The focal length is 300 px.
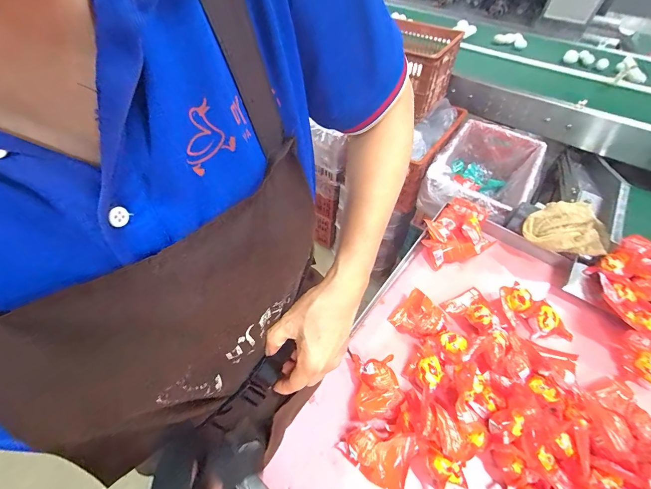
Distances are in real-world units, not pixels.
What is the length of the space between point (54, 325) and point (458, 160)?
4.868ft

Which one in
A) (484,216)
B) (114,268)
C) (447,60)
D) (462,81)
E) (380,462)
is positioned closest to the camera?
(114,268)

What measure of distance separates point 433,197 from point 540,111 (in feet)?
2.126

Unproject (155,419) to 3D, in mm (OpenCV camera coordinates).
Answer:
(-123, 127, 216)

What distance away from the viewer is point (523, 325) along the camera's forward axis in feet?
2.154

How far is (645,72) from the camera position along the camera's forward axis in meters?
1.223

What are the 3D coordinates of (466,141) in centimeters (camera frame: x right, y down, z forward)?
(63.1, -45.7, 132.9)

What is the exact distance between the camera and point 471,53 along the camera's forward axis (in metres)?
1.899

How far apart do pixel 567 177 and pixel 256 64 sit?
1.421 metres

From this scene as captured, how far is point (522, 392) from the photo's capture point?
524mm

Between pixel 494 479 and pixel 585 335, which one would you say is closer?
pixel 494 479

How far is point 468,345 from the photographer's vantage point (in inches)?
22.92

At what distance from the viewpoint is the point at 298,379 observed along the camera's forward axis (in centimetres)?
31.6

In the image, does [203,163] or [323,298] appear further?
[323,298]

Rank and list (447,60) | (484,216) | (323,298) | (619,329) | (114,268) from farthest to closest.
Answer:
(447,60)
(484,216)
(619,329)
(323,298)
(114,268)

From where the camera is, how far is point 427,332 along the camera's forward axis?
62.3 cm

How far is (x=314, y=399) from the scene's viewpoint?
56.4cm

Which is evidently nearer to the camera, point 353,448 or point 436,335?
point 353,448

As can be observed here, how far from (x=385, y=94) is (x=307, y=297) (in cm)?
21.5

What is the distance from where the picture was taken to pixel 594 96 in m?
1.288

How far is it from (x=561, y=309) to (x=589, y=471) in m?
0.323

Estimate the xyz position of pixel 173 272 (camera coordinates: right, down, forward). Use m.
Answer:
(-0.090, 0.017, 0.177)

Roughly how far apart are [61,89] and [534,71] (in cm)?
195.8
